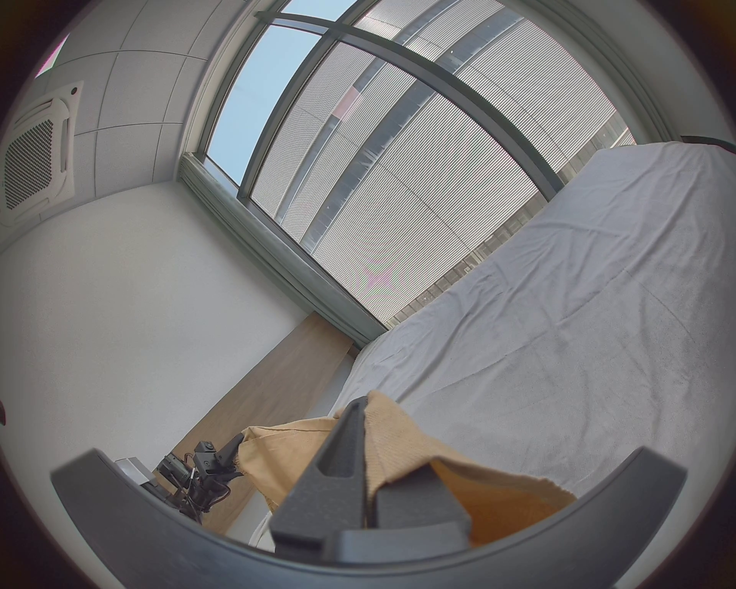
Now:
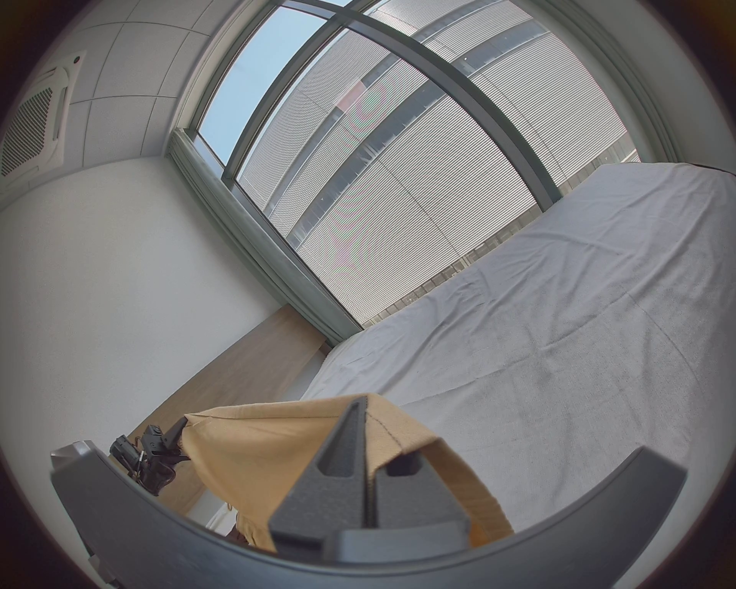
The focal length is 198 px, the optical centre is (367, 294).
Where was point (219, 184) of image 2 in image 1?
[236, 203]
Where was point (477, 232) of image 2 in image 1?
[488, 227]
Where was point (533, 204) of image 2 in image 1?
[535, 192]
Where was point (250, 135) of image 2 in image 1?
[261, 155]
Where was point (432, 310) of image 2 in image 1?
[455, 304]
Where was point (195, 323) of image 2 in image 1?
[229, 337]
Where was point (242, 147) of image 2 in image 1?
[255, 166]
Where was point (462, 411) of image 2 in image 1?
[497, 383]
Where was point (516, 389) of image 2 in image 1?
[539, 358]
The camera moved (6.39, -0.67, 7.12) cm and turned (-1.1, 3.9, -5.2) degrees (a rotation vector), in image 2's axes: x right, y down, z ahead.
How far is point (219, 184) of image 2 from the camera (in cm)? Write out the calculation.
Match in image 1: (236, 203)
Lens distortion: too large to triangulate
Depth by eye ≈ 114.9 cm
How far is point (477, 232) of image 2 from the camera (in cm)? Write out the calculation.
Match in image 1: (488, 227)
Lens distortion: too large to triangulate
Depth by eye ≈ 95.8 cm
